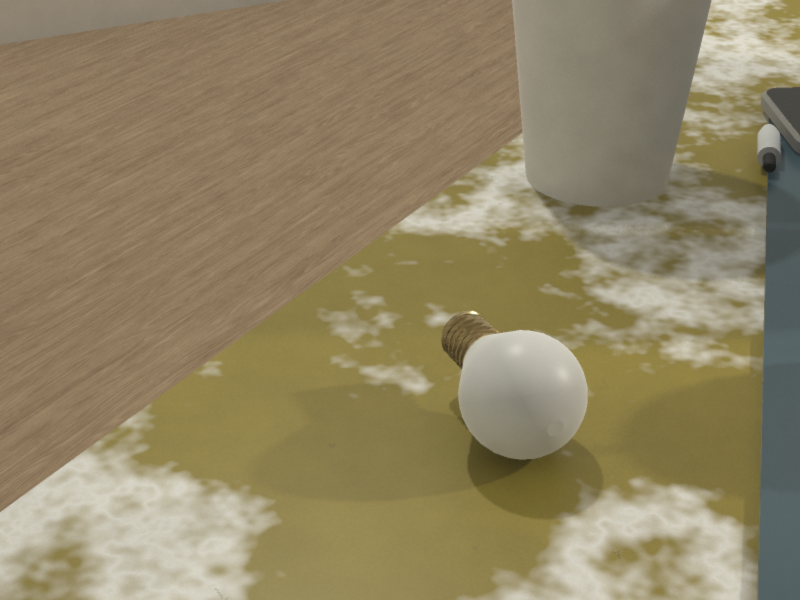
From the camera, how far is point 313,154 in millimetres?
2720

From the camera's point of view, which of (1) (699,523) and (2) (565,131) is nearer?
(1) (699,523)

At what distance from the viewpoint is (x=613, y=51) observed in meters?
0.503

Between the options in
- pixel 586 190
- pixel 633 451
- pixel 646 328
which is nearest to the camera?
pixel 633 451

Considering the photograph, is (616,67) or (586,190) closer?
(616,67)

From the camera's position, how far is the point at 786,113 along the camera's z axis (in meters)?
0.604

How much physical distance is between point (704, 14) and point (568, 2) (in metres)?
0.058

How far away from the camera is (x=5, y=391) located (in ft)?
6.426

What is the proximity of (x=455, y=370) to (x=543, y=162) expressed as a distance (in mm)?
142

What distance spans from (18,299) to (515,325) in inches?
73.42

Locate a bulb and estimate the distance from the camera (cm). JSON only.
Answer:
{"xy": [515, 387], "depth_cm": 37.2}

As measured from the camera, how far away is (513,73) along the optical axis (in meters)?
3.134

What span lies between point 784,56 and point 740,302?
277 millimetres

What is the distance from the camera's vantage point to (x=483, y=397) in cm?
37.6

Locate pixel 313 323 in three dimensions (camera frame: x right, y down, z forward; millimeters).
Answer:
(-31, 8, 463)

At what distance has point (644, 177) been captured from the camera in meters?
0.541

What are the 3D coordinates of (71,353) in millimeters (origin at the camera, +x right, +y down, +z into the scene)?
(-513, 84, 2051)

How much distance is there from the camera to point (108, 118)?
2.894 meters
